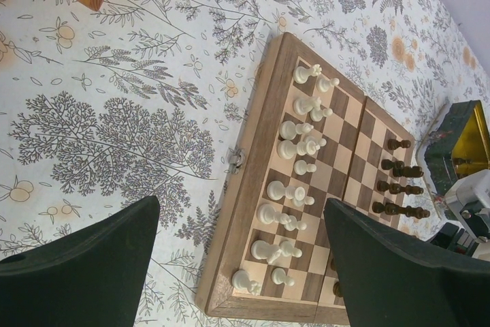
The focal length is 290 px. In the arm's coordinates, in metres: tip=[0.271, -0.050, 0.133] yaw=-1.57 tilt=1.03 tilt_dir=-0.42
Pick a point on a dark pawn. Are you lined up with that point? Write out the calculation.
Dark pawn: at (395, 143)
Where the gripper would land if lowered straight down: (161, 191)
Gap right in the picture ≈ 0.317 m
Gap up in the picture ≈ 0.059 m
Picture right, in the arm's axes = (cos(yaw), sin(yaw)) = (cos(-1.57), sin(-1.57)) = (0.001, -1.000)
Picture up, in the arm's axes = (-sin(yaw), cos(yaw)) = (1.000, 0.001)
Move = gap right × picture right + gap up × picture up = 0.317 × (0.001, -1.000) + 0.059 × (1.000, 0.001) = (0.059, -0.317) m
Target = tip + move = (0.271, -0.050) + (0.059, -0.317) = (0.330, -0.367) m
Distance to move = √(0.059² + (-0.317)²) = 0.322 m
Lined up (within 0.02 m)? 0.322 ≥ 0.02, so no
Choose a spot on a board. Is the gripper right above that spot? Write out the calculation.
Board: at (304, 302)
Where the gripper would land if lowered straight down: (161, 191)
Gap right in the picture ≈ 0.154 m
Gap up in the picture ≈ -0.127 m
Picture right, in the arm's axes = (cos(yaw), sin(yaw)) = (cos(-1.57), sin(-1.57)) = (0.001, -1.000)
Picture up, in the arm's axes = (-sin(yaw), cos(yaw)) = (1.000, 0.001)
Move = gap right × picture right + gap up × picture up = 0.154 × (0.001, -1.000) + (-0.127) × (1.000, 0.001) = (-0.127, -0.154) m
Target = tip + move = (0.271, -0.050) + (-0.127, -0.154) = (0.144, -0.204) m
Distance to move = √((-0.127)² + (-0.154)²) = 0.200 m
Lined up (within 0.02 m)? 0.200 ≥ 0.02, so no
